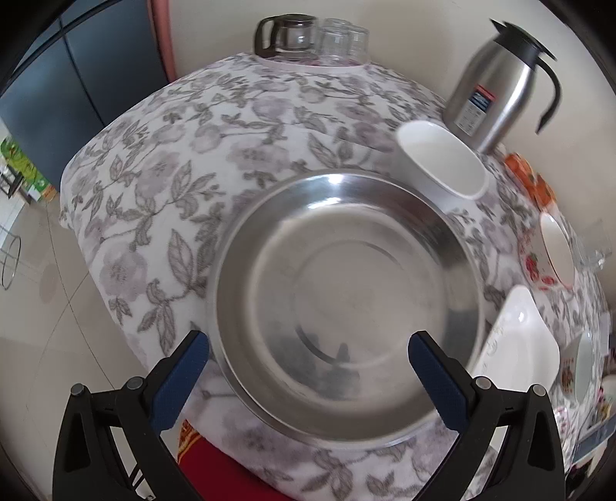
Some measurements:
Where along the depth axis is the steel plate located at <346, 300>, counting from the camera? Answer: about 20 cm
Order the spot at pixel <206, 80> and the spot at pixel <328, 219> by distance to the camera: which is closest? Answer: the spot at pixel <328, 219>
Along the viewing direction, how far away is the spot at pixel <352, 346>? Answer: about 19 cm
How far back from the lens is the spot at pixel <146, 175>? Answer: about 23 cm
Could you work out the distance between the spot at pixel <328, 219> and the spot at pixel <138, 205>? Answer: about 22 cm
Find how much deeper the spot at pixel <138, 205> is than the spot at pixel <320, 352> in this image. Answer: about 4 cm
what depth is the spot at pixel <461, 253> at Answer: about 19 cm
